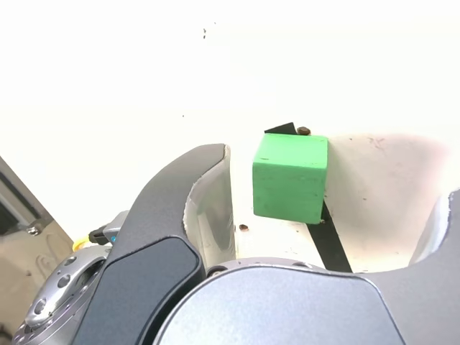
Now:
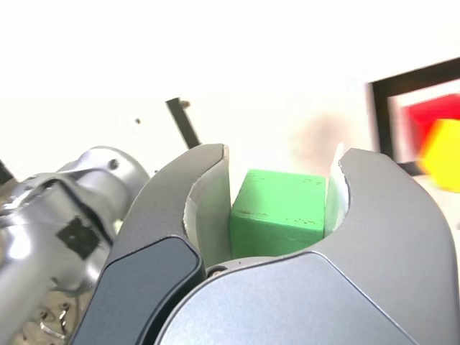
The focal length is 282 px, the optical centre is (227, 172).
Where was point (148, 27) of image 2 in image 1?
[249, 12]
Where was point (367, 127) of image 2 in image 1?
out of view
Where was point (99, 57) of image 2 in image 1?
[166, 69]
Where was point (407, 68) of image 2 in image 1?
out of view
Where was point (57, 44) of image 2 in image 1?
[106, 55]
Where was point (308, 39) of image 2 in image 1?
out of view
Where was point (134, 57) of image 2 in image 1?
[221, 63]
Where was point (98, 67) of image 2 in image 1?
[164, 83]
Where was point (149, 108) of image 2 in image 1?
[240, 140]
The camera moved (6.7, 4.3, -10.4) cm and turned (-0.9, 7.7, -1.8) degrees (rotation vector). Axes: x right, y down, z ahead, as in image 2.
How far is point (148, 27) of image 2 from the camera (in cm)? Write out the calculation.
Match in image 1: (249, 12)
Lens distortion: small
Corrected for the turn = (249, 12) rotated by (0.9, -7.7, 1.8) degrees = (216, 7)
Parallax in x = 216 - 148 = 68 px
Pixels from centre = 216 - 227 = -11 px
Depth = (focal length * move right - pixels from centre * move ahead) / parallax = (282 * 6.7 - (-11) * (-10.4)) / 68 = (1889.4 - 114.4) / 68 = 1775 / 68 = 26.1 cm
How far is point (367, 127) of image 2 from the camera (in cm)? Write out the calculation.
Match in image 1: out of view, so can't triangulate
Depth ~ 26.4 cm
